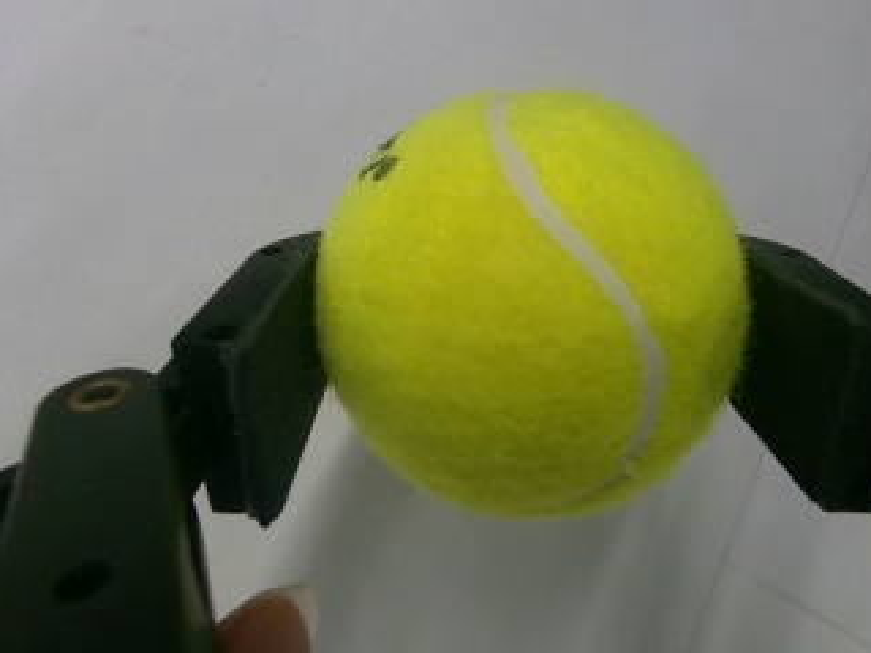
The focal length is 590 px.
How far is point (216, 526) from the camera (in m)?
0.13
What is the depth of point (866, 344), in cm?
7.4
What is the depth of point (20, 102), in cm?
15.9
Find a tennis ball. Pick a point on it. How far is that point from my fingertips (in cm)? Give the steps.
Where the fingertips would meet: pixel (510, 301), depth ≈ 10.8 cm
Tennis ball: pixel (534, 306), depth ≈ 6.1 cm
Forward = object depth - fingertip depth = 6.1 - 10.8 = -4.7 cm
Right of the fingertips ≈ 0.0 cm
Down from the fingertips ≈ 0.3 cm
Straight-line distance = √(forward² + right² + down²) = √((-4.7)² + 0.0² + 0.3²) = 4.7 cm
